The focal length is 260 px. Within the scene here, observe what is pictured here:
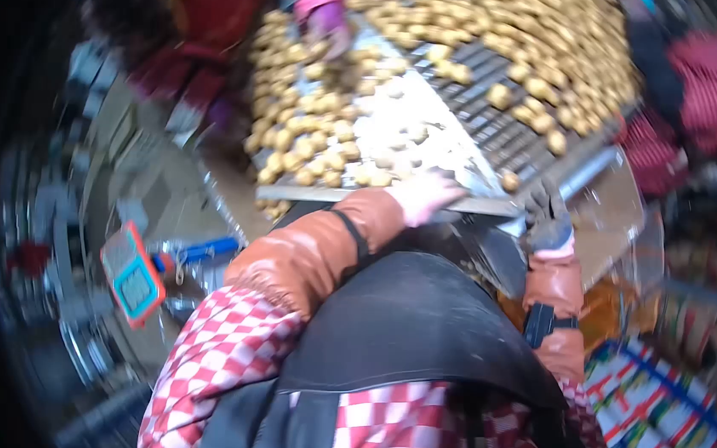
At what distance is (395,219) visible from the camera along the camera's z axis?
0.425 meters

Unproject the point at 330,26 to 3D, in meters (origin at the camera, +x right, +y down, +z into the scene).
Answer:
(-0.066, -0.374, 0.392)

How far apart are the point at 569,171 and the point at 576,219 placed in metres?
0.308

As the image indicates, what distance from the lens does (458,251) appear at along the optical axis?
1281mm

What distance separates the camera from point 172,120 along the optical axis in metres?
1.285

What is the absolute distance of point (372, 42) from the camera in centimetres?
53.0

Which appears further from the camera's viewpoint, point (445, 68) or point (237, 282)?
point (445, 68)

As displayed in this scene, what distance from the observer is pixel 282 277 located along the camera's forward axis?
0.265 meters

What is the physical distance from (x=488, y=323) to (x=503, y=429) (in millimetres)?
119

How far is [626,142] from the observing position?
1.512 ft

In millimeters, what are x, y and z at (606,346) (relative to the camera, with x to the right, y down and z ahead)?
(1620, 852, 997)

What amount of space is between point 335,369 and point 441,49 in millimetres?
629

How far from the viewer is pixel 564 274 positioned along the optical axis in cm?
30.9

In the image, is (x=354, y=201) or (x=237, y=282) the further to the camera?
(x=354, y=201)

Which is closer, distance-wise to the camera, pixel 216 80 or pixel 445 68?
pixel 445 68

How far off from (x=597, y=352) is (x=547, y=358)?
159.5cm

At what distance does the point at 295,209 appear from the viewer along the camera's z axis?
69.0 cm

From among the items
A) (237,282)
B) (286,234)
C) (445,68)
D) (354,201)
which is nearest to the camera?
(237,282)

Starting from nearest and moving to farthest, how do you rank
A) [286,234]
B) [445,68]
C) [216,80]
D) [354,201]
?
[286,234], [354,201], [445,68], [216,80]

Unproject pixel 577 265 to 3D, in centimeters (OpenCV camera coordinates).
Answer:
(34.8, 6.9, 30.8)

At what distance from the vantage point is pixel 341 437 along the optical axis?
11.2 centimetres

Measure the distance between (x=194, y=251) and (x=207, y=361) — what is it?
0.774 metres

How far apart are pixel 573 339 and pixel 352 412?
37.4cm
